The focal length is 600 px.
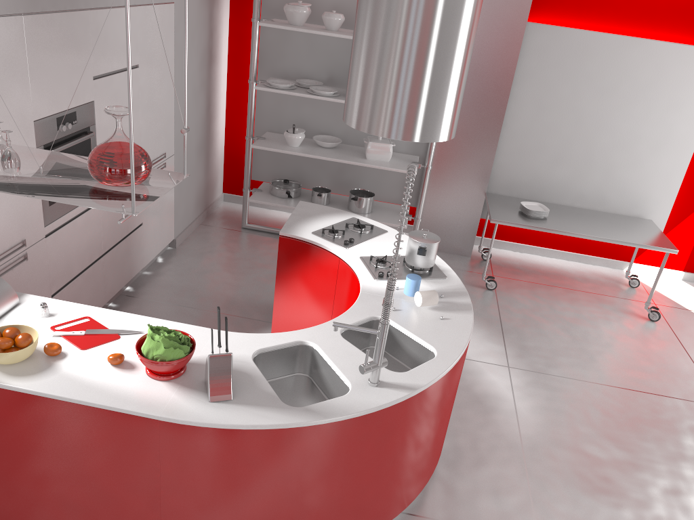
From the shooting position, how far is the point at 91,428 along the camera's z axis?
226 centimetres

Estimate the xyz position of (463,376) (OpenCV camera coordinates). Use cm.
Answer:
(80, 80, 416)

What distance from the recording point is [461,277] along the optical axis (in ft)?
18.2

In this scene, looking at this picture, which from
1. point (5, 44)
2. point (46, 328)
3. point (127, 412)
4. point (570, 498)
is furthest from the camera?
point (570, 498)

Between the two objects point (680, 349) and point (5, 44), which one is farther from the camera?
point (680, 349)

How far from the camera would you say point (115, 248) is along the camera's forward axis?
13.9 ft

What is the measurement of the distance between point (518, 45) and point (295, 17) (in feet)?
6.23

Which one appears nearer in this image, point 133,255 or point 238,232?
point 133,255

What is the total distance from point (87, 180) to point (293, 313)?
2056mm

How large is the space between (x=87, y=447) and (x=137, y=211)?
3.26 feet

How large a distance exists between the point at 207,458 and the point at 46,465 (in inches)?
26.7

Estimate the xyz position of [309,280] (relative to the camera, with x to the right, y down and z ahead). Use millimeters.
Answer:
(-241, 132, 3851)

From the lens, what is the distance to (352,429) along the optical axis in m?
2.36

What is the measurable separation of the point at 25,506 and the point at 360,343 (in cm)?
161

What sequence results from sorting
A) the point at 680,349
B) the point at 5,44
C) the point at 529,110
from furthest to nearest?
the point at 529,110, the point at 680,349, the point at 5,44

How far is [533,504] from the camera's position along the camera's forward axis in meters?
3.19

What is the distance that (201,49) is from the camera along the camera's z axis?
5.17 meters

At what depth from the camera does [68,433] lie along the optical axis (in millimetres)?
2286

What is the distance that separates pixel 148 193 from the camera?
6.89 ft

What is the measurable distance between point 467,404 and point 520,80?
2.98m

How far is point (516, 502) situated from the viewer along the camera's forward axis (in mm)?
3185

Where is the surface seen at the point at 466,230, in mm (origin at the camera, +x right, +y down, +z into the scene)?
(1170, -288, 5878)

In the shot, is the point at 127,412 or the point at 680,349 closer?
the point at 127,412
